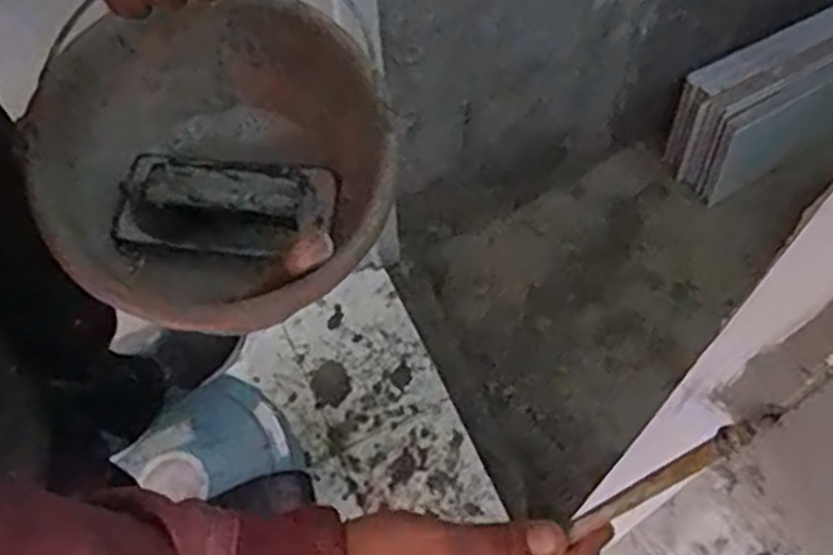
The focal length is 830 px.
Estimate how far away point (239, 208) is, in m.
0.594
